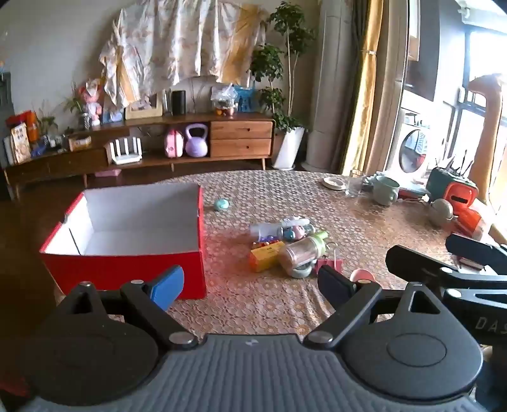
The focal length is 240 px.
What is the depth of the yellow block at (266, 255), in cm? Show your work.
True size: about 4.0 cm
Edge pixels: (264, 246), (270, 266)
Size in the image = sqrt((270 - 264)^2 + (266 - 246)^2) = 21 px
Depth = focal length * true size / size in the image = 240 * 4.0 / 21 = 45.7 cm
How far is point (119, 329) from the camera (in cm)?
5.7
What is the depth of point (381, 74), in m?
1.473
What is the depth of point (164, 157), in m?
1.794
